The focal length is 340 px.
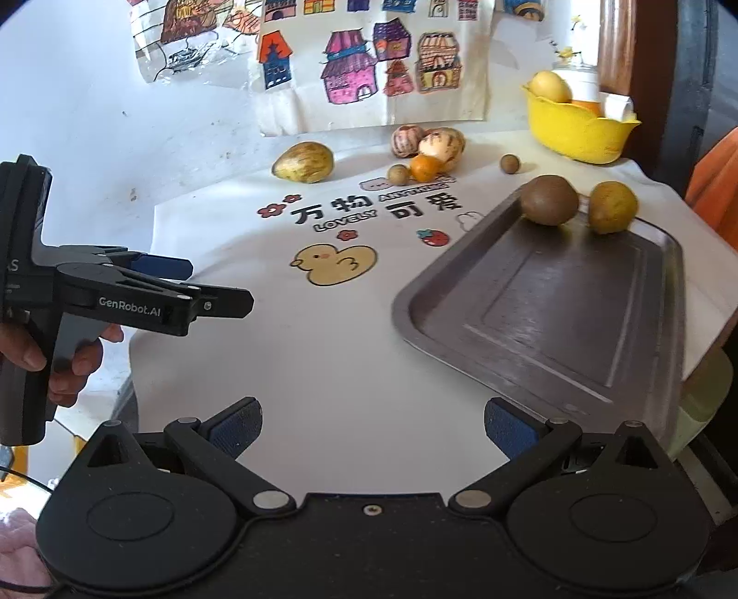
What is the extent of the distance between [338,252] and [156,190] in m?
0.316

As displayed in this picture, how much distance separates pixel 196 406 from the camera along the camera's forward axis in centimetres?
20.0

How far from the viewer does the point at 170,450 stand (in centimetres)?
7.2

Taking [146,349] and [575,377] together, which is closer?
[575,377]

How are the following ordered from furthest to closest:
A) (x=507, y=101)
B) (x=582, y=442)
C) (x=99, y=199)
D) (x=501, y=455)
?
(x=507, y=101), (x=99, y=199), (x=501, y=455), (x=582, y=442)

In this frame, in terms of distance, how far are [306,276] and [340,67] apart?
318mm

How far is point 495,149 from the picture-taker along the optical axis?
18.28 inches

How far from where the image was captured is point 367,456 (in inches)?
6.98

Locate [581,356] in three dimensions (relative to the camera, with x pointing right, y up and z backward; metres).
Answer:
(0.144, -0.026, -0.206)

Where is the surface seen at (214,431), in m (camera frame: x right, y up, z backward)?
(-0.045, -0.032, -0.087)

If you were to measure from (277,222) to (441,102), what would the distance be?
335 millimetres

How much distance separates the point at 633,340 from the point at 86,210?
2.156 feet

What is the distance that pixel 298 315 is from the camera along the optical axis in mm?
249

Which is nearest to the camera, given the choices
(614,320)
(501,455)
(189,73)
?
(501,455)

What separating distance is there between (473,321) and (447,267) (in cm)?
4.9

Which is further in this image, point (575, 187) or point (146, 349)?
point (575, 187)

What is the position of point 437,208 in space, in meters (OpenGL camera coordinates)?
(0.067, 0.114, -0.344)

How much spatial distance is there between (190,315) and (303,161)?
272 mm

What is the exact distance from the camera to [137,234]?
420mm

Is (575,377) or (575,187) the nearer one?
(575,377)

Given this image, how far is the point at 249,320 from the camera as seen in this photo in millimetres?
248

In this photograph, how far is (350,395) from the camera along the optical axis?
20.3 cm

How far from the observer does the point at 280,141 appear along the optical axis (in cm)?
42.5
